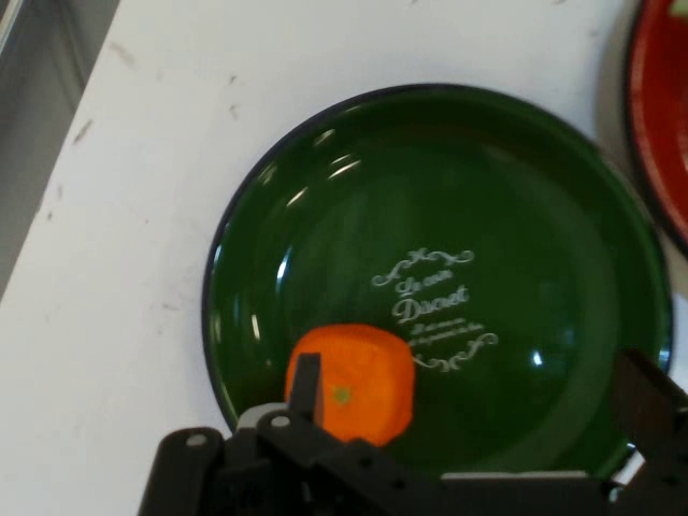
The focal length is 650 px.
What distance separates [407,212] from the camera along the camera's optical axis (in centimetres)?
34.9

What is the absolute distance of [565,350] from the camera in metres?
0.317

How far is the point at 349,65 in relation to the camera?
0.375 m

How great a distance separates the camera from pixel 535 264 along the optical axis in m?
0.328

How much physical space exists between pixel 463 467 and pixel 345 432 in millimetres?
69

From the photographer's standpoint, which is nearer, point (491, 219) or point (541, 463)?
point (541, 463)

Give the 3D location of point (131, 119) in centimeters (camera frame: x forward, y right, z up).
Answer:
(40.0, -13.0, 8.4)

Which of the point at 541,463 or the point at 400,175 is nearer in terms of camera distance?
the point at 541,463

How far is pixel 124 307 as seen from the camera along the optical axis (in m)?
0.381

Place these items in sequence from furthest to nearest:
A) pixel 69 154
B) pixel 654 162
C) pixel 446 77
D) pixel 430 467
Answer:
pixel 69 154 → pixel 446 77 → pixel 430 467 → pixel 654 162

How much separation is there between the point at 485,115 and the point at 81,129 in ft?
0.808

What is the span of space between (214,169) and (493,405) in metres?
0.205

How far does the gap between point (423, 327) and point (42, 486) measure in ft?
0.776

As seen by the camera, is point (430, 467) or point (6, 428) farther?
point (6, 428)

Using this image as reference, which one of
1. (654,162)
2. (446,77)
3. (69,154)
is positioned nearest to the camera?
(654,162)

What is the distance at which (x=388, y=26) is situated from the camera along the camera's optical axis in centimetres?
37.4

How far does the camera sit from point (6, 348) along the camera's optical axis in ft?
1.291

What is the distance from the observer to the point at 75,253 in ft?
1.290

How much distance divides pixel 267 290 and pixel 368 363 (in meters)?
0.085

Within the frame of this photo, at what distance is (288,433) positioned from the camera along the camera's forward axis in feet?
0.411

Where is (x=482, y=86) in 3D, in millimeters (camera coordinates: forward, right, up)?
(356, 75, 93)

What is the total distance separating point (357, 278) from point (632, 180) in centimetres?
14.7

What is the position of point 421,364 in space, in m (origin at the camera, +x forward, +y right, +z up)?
(0.337, 0.040, -0.056)
